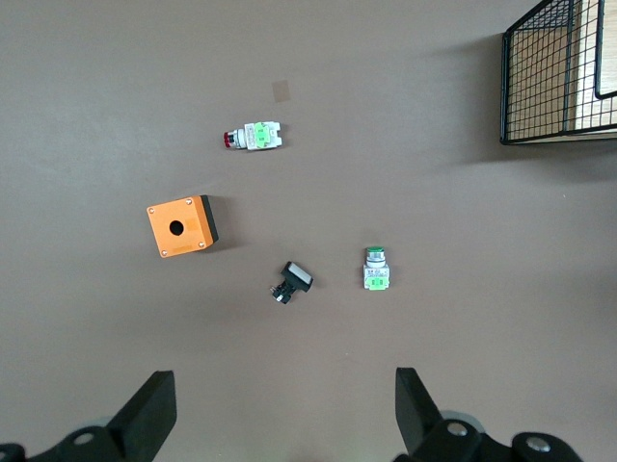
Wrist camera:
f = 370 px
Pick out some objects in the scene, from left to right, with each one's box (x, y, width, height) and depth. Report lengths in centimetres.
1. orange control box: [147, 195, 72, 63]; 53.1 cm
2. black wire basket: [500, 0, 117, 144]; 51.2 cm

